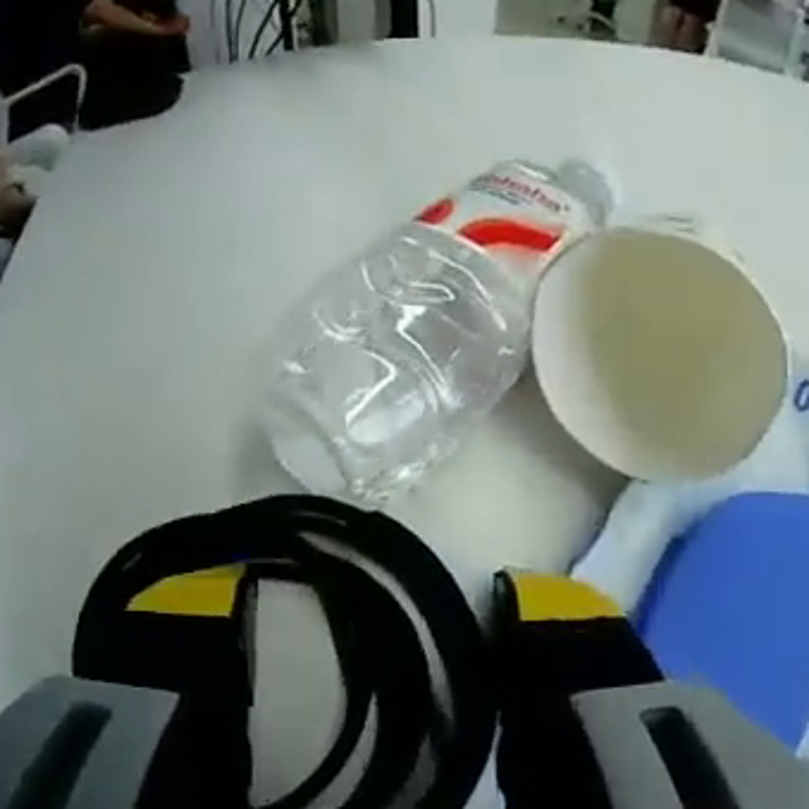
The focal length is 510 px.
If the paper cup seen at (x=662, y=356) tows the bottle seen at (x=406, y=342) behind it, which way is the pair heading in the image, left or right?
a. right b. left
a. right
If the bottle seen at (x=406, y=342) drifted to the right in the image, would it gain clearance from the paper cup seen at (x=662, y=356)?
a. yes b. no
b. no
